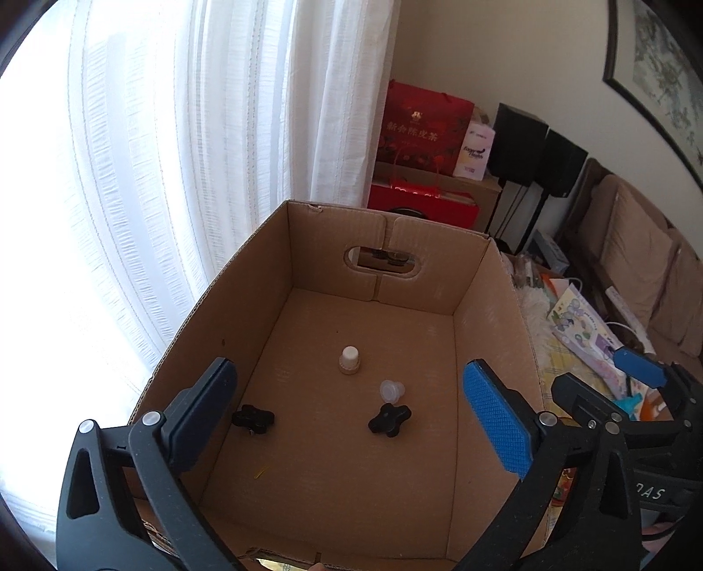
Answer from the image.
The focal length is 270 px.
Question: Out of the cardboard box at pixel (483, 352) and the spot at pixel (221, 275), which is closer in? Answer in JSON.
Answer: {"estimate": "spot at pixel (221, 275)"}

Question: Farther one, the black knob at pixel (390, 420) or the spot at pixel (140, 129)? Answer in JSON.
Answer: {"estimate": "black knob at pixel (390, 420)"}

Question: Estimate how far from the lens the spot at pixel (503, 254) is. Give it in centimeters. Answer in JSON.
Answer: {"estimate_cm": 74.4}

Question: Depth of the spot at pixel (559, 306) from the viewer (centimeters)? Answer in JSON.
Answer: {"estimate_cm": 41.6}

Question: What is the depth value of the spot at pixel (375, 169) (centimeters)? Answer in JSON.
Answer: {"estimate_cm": 62.2}

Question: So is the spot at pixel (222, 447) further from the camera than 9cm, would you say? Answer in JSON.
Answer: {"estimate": true}

